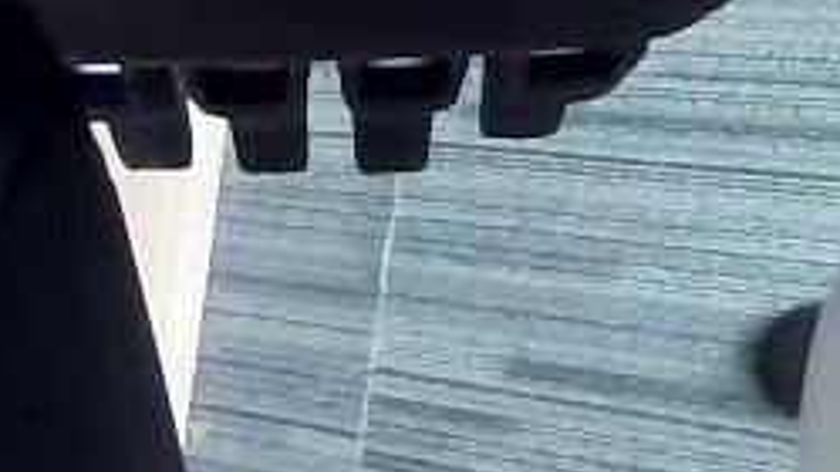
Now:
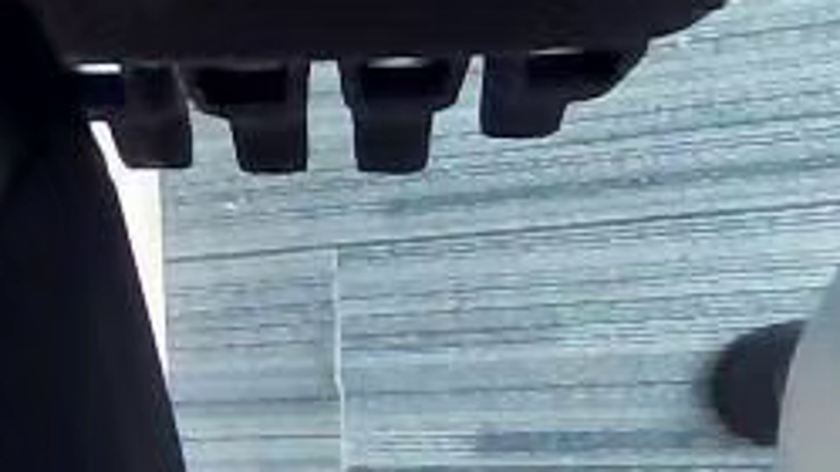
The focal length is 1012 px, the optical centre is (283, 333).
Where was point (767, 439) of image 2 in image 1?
[792, 409]
